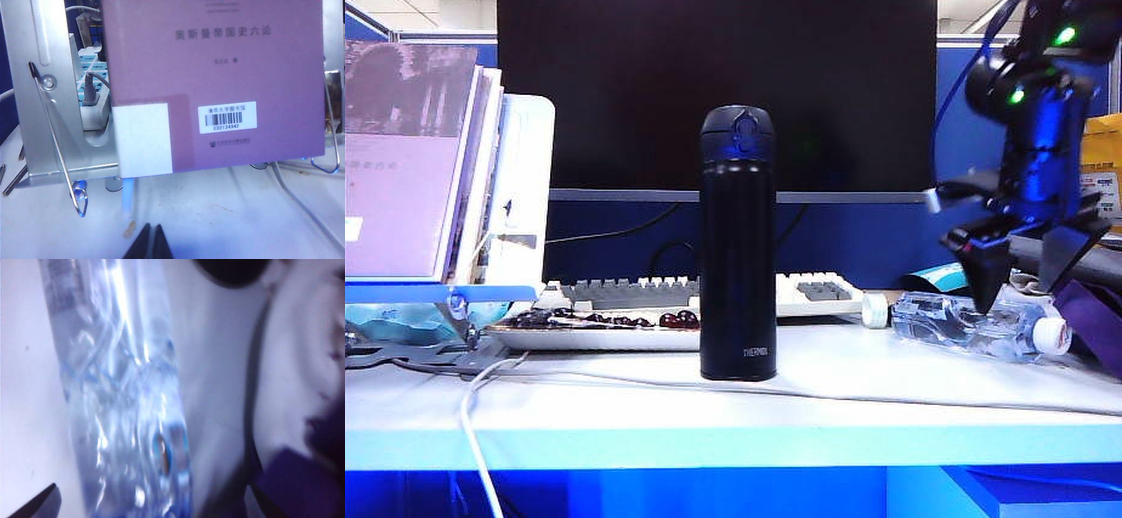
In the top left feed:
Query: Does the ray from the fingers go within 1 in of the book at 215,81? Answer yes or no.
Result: No
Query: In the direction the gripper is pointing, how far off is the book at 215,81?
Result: About 87 mm
